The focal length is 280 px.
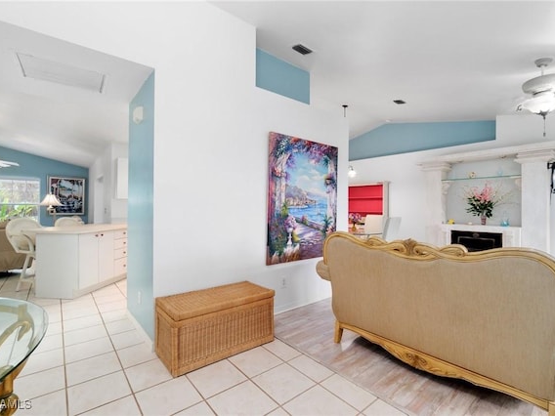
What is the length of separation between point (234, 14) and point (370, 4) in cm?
132

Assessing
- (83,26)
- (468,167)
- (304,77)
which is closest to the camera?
(83,26)

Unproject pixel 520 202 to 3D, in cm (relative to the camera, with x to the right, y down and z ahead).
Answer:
(429, -10, 492)

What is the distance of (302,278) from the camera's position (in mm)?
3583

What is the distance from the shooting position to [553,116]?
4595 mm

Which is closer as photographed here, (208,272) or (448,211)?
(208,272)

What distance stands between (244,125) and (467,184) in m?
4.97

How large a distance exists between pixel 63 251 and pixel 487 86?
6.19m

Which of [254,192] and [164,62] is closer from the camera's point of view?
[164,62]

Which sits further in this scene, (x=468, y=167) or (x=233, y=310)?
(x=468, y=167)

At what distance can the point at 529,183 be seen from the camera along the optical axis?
183 inches

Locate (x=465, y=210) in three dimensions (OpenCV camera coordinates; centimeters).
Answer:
(380, 5, 562)

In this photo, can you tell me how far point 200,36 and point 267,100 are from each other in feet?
2.96

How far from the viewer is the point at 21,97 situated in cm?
387

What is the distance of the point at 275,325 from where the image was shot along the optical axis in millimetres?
2951

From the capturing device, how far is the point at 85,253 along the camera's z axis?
3.86 m

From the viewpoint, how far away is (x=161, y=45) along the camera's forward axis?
7.89ft

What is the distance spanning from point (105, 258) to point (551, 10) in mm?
5733

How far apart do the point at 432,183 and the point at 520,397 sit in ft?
16.2

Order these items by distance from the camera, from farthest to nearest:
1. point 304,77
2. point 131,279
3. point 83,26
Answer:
1. point 304,77
2. point 131,279
3. point 83,26

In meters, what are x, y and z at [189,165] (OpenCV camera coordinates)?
(-0.81, -0.39, 2.54)

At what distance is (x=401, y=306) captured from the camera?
2.04 meters

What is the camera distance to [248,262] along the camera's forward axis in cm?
300
